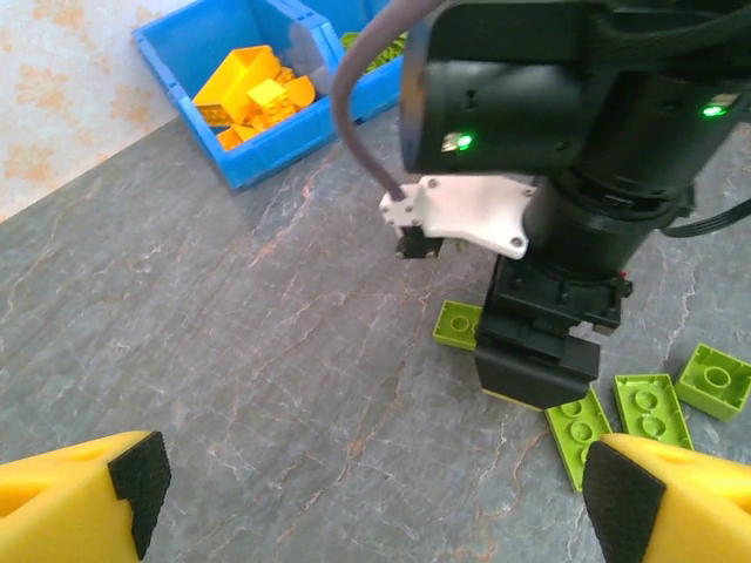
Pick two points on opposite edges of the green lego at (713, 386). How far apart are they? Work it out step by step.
Actual size ≈ 3.6 cm
Edge pixels: (703, 409), (729, 356)
Size in the image = √((729 − 703)² + (409 − 356)²) = 59 px
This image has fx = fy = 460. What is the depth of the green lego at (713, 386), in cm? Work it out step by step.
Depth = focal length × actual size / size in the image = 460 × 3.6 / 59 = 28.1 cm
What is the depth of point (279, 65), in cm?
58.2
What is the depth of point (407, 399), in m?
0.325
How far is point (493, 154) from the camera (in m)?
0.162
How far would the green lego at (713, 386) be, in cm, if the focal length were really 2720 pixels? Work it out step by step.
Depth = focal length × actual size / size in the image = 2720 × 3.6 / 59 = 166.0 cm
